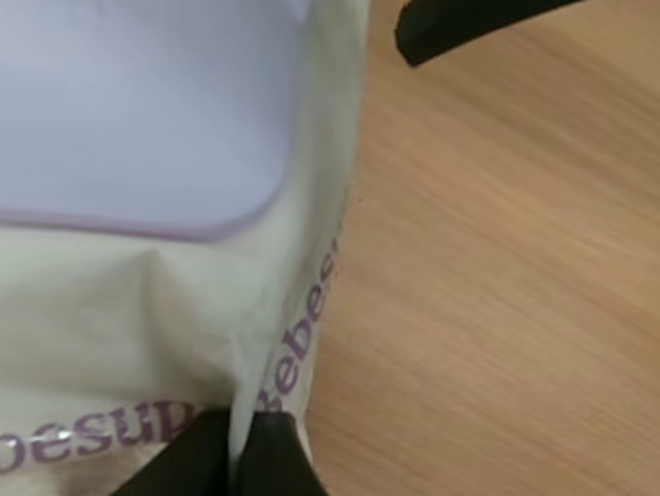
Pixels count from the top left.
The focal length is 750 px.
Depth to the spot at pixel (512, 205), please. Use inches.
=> 9.8
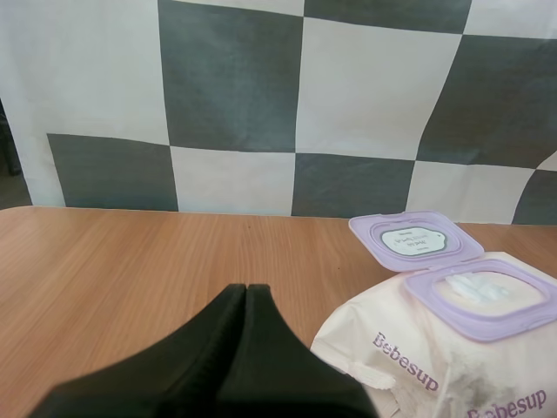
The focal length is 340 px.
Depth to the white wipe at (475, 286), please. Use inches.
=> 9.2
